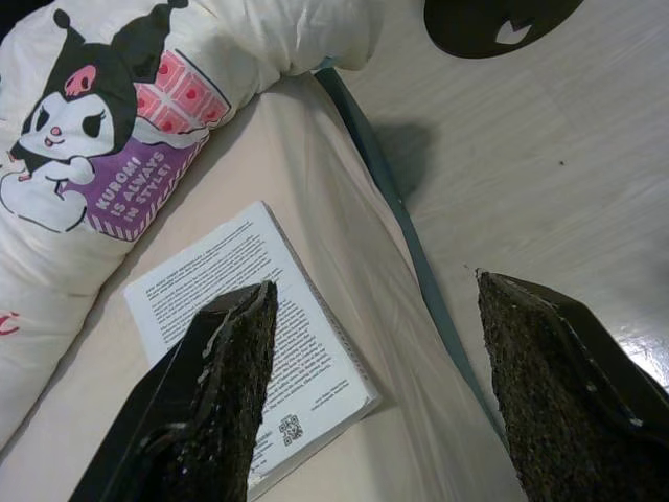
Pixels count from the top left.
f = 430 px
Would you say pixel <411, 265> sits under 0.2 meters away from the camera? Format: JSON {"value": false}
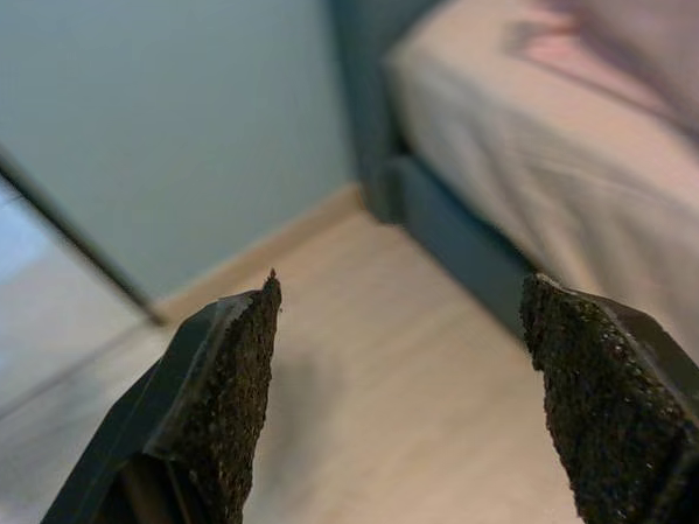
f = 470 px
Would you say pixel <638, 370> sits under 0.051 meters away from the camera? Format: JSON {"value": false}
